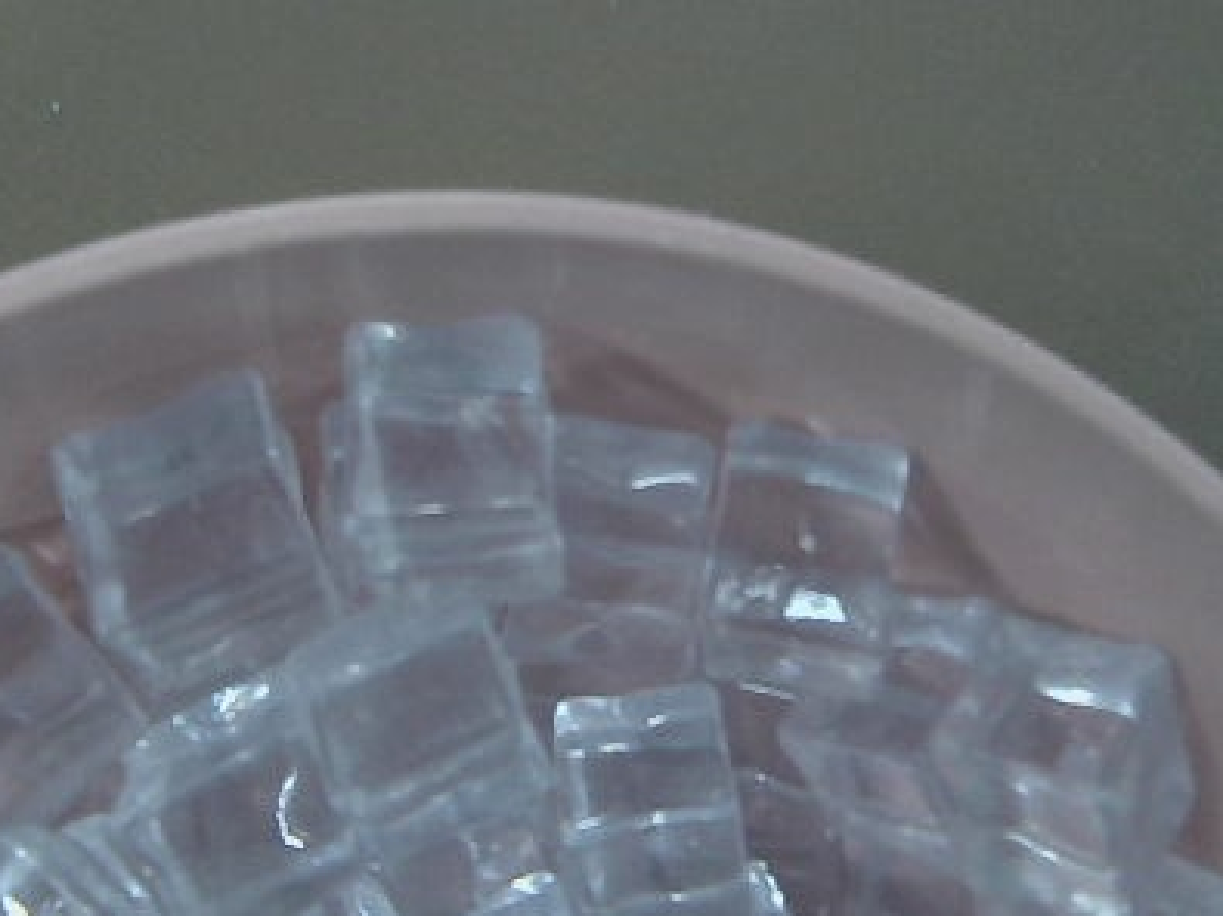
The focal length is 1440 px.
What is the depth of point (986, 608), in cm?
16.0
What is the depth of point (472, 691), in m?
0.16
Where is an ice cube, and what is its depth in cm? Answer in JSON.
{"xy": [809, 505], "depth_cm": 15.6}
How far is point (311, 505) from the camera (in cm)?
15.0
